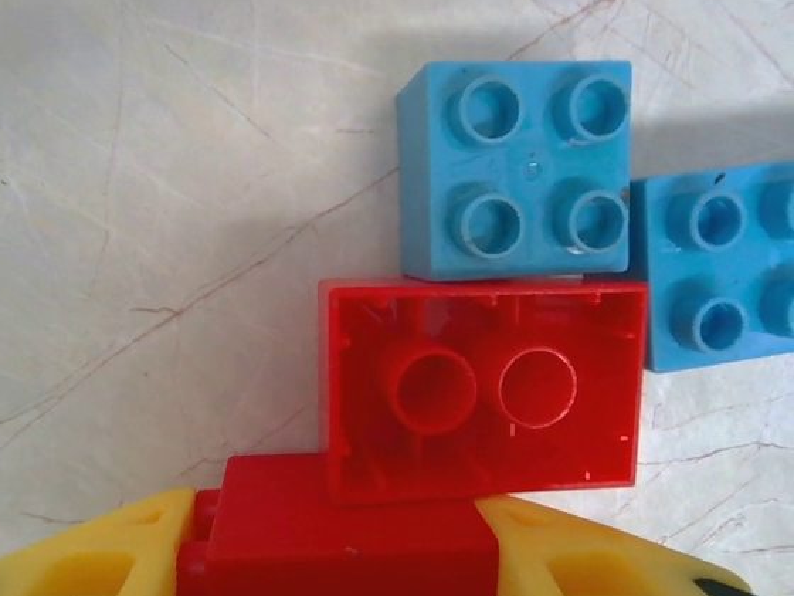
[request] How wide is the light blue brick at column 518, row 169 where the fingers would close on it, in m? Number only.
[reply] 0.035
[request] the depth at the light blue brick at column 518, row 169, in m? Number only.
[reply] 0.081
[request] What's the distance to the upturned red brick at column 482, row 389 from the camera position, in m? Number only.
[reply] 0.084
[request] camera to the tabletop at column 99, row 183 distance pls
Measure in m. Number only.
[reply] 0.093
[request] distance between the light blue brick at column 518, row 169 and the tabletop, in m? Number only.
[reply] 0.067
